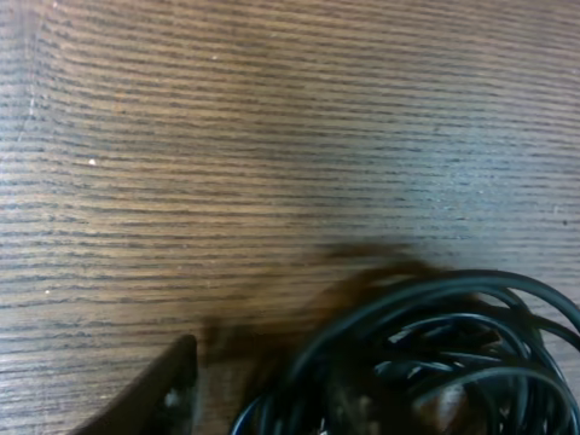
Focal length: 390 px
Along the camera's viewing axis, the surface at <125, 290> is 0.099 m out.
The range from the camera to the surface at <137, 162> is 0.095 m.
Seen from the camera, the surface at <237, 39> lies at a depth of 0.097 m.
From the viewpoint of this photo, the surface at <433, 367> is 0.111 m away.
